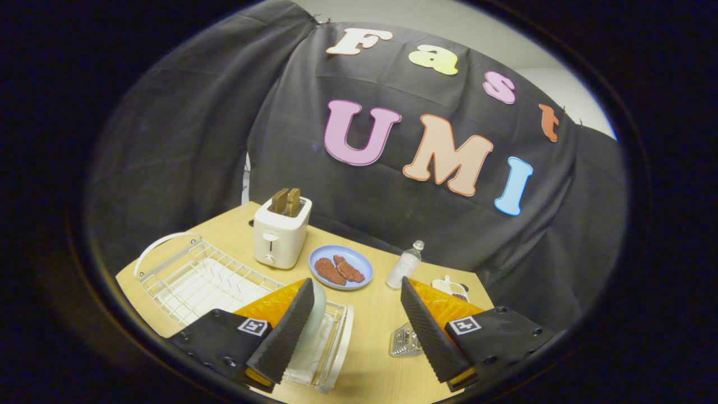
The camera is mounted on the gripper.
> Is the gap between the camera and point (331, 99) smaller than 150 centimetres?
yes
> What depth would a depth sensor at the camera report for point (280, 272)? In centimetres, please.
about 43.9 centimetres
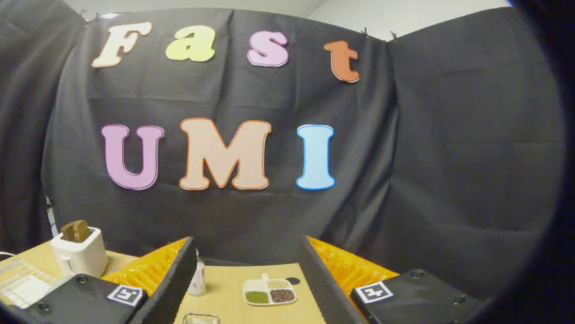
> Is the gap between the camera and point (425, 247) smaller than 200 centimetres?
yes
> What depth would a depth sensor at the camera report for point (131, 42)? In centimetres, please.
about 69.5 centimetres
